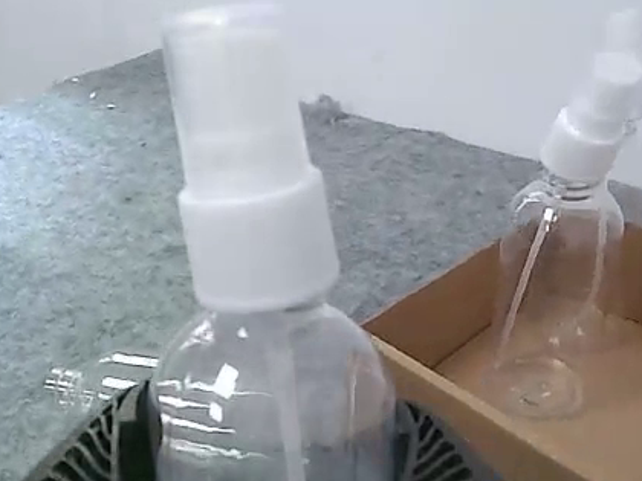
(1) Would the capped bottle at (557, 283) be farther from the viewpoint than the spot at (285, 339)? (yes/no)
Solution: Yes.
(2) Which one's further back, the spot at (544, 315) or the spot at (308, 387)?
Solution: Farther: the spot at (544, 315)
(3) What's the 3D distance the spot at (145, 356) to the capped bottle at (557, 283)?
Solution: Somewhere around 19.2 centimetres.
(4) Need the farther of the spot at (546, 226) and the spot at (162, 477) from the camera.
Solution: I'd go with the spot at (546, 226).
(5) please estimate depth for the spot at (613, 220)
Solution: It's roughly 25.5 centimetres from the lens.
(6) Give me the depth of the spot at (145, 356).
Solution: Close to 33.3 centimetres.
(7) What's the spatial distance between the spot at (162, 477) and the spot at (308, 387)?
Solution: 3.3 centimetres or so.
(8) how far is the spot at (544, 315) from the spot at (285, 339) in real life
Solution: About 22.4 centimetres apart.
